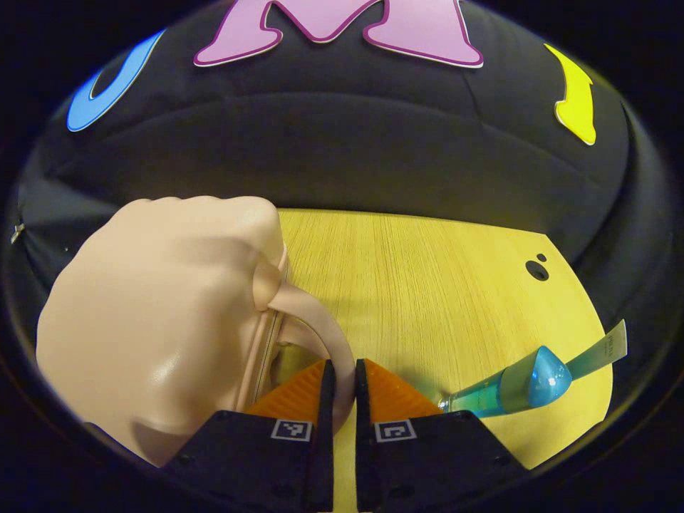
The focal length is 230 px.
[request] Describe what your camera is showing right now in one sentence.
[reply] My gripper is over a yellowish wood-grain table, at the handle of a peach-coloured case, with a teal item to the right and colourful letters on a black cloth behind.
[request] What's the 3D distance the spot at (231, 244) to the spot at (416, 253)?
[reply] 28.9 centimeters
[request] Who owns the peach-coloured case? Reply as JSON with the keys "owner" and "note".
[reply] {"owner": null, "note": "The photo doesn't show who owns it, so I can't tell."}
[request] Quick check: how far is the small peach suitcase seen at (161, 313) from the yellow wooden table seen at (432, 285)?
[reply] 31.0 centimeters
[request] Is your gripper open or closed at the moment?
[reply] It looks nearly closed, with its fingers around the case's handle.
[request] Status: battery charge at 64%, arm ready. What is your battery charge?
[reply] 64%
